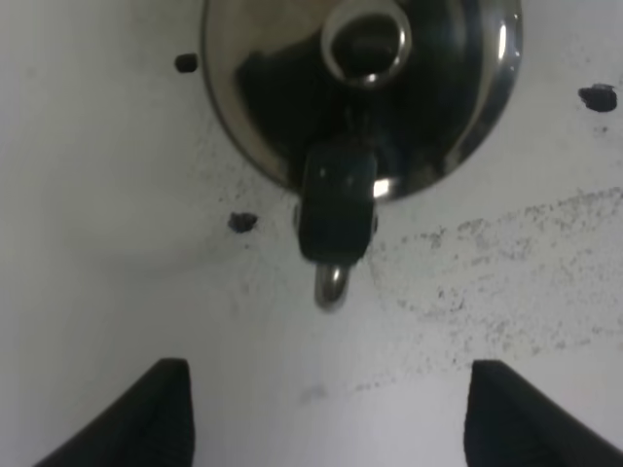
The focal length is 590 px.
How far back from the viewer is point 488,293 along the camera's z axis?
236 mm

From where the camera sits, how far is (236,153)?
233mm

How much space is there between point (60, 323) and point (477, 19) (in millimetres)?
205

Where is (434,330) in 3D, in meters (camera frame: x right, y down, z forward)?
(0.048, 0.038, 0.241)

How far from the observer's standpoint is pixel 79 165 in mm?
238

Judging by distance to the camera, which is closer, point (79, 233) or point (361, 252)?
point (361, 252)

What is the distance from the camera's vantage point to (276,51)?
13.2cm

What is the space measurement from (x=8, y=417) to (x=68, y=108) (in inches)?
5.43

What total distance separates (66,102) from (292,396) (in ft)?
0.492

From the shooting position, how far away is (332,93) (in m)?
0.132

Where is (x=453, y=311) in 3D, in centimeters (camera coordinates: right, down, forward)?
(5.5, 3.0, 23.9)

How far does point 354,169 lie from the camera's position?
0.133 metres

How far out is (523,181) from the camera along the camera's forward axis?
8.94 inches

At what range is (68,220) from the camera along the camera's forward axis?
243 millimetres

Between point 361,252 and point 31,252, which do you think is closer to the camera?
point 361,252

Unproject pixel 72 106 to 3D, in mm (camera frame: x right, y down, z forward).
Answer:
(-96, -51, 234)

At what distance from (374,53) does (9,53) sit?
17.0 centimetres

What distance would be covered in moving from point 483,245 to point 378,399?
7.8 centimetres

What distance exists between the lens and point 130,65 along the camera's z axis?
22.9cm

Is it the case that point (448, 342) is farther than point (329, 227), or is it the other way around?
point (448, 342)
